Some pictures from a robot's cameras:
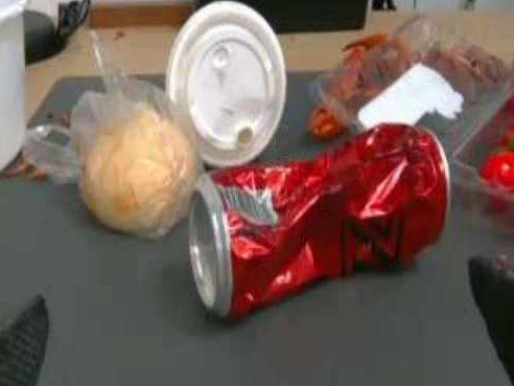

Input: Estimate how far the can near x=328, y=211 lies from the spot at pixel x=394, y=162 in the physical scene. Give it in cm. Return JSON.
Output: {"result_cm": 4.3}
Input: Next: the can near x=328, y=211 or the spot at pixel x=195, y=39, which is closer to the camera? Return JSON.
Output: {"result": "can near x=328, y=211"}
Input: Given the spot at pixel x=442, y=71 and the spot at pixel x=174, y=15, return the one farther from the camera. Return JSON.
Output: {"result": "spot at pixel x=174, y=15"}
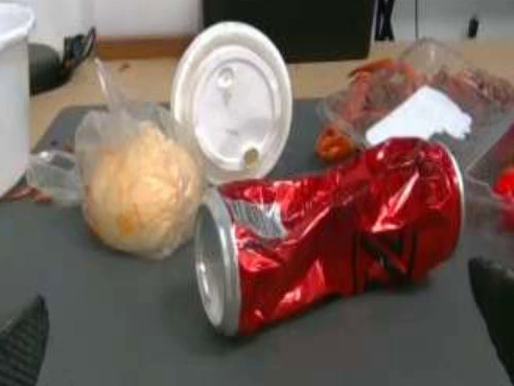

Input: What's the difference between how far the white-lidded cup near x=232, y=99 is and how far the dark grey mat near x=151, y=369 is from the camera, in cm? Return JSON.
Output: {"result_cm": 12.9}
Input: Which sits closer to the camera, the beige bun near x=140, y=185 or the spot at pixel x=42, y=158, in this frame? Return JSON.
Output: {"result": "beige bun near x=140, y=185"}
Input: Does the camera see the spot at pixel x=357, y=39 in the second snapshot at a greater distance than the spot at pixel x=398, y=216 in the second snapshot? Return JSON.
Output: {"result": true}
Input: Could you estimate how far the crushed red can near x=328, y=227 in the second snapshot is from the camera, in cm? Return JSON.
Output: {"result_cm": 25.9}
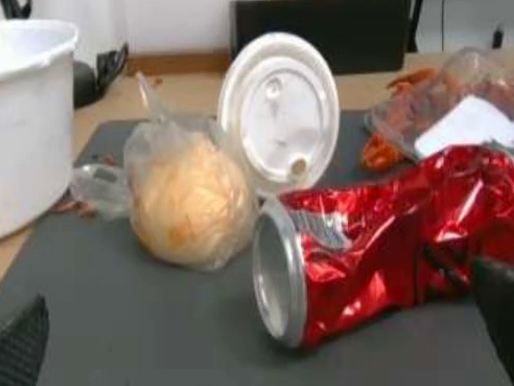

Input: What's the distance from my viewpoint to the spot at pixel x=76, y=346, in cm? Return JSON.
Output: {"result_cm": 25.3}
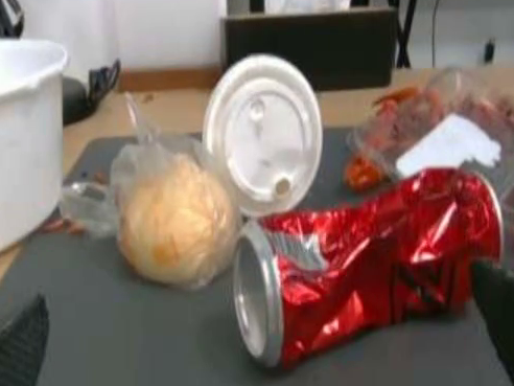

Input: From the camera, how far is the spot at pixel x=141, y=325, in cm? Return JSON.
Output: {"result_cm": 28.6}
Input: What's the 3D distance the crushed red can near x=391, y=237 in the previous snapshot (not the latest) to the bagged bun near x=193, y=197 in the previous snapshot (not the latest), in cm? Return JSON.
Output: {"result_cm": 11.6}
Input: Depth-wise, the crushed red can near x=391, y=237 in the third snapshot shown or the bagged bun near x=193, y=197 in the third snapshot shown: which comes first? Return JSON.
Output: {"result": "crushed red can"}
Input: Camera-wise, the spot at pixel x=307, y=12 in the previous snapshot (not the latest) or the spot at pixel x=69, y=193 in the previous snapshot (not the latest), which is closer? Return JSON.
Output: {"result": "spot at pixel x=69, y=193 in the previous snapshot (not the latest)"}
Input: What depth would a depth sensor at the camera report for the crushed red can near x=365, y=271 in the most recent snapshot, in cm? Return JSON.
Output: {"result_cm": 26.4}
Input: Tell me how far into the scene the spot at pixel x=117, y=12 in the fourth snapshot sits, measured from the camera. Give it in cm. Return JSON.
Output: {"result_cm": 72.2}
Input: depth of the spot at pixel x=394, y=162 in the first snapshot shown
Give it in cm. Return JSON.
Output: {"result_cm": 28.4}
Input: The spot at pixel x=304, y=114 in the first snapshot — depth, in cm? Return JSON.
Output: {"result_cm": 47.1}
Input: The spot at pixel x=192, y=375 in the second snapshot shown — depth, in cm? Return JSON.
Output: {"result_cm": 23.2}
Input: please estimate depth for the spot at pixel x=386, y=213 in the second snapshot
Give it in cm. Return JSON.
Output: {"result_cm": 26.8}
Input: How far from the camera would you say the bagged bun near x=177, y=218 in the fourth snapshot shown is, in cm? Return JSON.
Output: {"result_cm": 31.1}
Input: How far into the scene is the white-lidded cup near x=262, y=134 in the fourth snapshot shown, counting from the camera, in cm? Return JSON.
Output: {"result_cm": 37.0}
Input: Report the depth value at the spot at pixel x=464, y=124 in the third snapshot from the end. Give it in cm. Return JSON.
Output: {"result_cm": 44.2}
